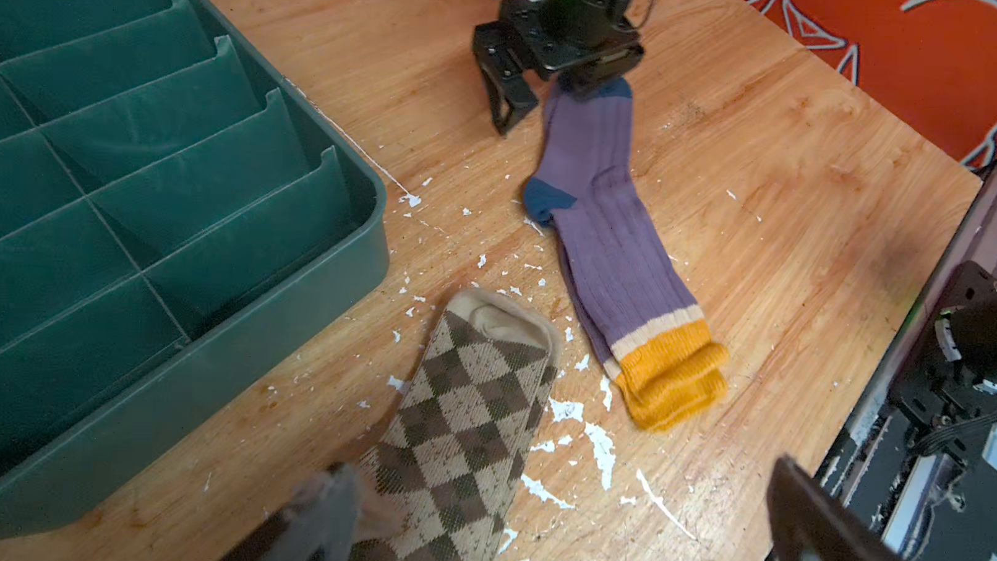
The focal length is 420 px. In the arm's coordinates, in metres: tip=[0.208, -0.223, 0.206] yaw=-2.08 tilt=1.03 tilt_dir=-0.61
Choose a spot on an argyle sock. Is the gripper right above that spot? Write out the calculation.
Argyle sock: at (469, 432)
Where the gripper would land: (500, 509)
Error right in the image ≈ -0.022 m
Error up in the image ≈ 0.038 m
Image right, in the arm's axes = (cos(yaw), sin(yaw)) = (cos(-2.08), sin(-2.08)) = (-0.487, -0.873)
Image up, in the arm's axes = (-sin(yaw), cos(yaw)) = (0.873, -0.487)
Move = error right * image right + error up * image up = -0.022 * (-0.487, -0.873) + 0.038 * (0.873, -0.487) = (0.044, 0.001) m
New position = tip + move = (0.208, -0.223) + (0.044, 0.001) = (0.252, -0.222) m
Length of the move = sqrt(0.044^2 + 0.001^2) = 0.044 m
Lined up (within 0.02 m)? 0.044 >= 0.02, so no
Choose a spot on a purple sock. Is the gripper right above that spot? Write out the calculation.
Purple sock: at (609, 234)
Where the gripper would land: (500, 509)
Error right in the image ≈ 0.079 m
Error up in the image ≈ 0.185 m
Image right, in the arm's axes = (cos(yaw), sin(yaw)) = (cos(-2.08), sin(-2.08)) = (-0.487, -0.873)
Image up, in the arm's axes = (-sin(yaw), cos(yaw)) = (0.873, -0.487)
Move = error right * image right + error up * image up = 0.079 * (-0.487, -0.873) + 0.185 * (0.873, -0.487) = (0.123, -0.159) m
New position = tip + move = (0.208, -0.223) + (0.123, -0.159) = (0.331, -0.382) m
Length of the move = sqrt(0.123^2 + (-0.159)^2) = 0.201 m
Lined up (within 0.02 m)? 0.201 >= 0.02, so no
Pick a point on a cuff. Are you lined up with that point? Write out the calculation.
Cuff: at (674, 375)
Where the gripper would land: (500, 509)
Error right in the image ≈ 0.120 m
Error up in the image ≈ 0.077 m
Image right, in the arm's axes = (cos(yaw), sin(yaw)) = (cos(-2.08), sin(-2.08)) = (-0.487, -0.873)
Image up, in the arm's axes = (-sin(yaw), cos(yaw)) = (0.873, -0.487)
Move = error right * image right + error up * image up = 0.120 * (-0.487, -0.873) + 0.077 * (0.873, -0.487) = (0.009, -0.142) m
New position = tip + move = (0.208, -0.223) + (0.009, -0.142) = (0.217, -0.365) m
Length of the move = sqrt(0.009^2 + (-0.142)^2) = 0.142 m
Lined up (within 0.02 m)? 0.142 >= 0.02, so no
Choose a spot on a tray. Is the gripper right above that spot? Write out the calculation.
Tray: at (366, 247)
Where the gripper would land: (500, 509)
Error right in the image ≈ -0.089 m
Error up in the image ≈ 0.121 m
Image right, in the arm's axes = (cos(yaw), sin(yaw)) = (cos(-2.08), sin(-2.08)) = (-0.487, -0.873)
Image up, in the arm's axes = (-sin(yaw), cos(yaw)) = (0.873, -0.487)
Move = error right * image right + error up * image up = -0.089 * (-0.487, -0.873) + 0.121 * (0.873, -0.487) = (0.149, 0.019) m
New position = tip + move = (0.208, -0.223) + (0.149, 0.019) = (0.357, -0.204) m
Length of the move = sqrt(0.149^2 + 0.019^2) = 0.150 m
Lined up (within 0.02 m)? 0.150 >= 0.02, so no
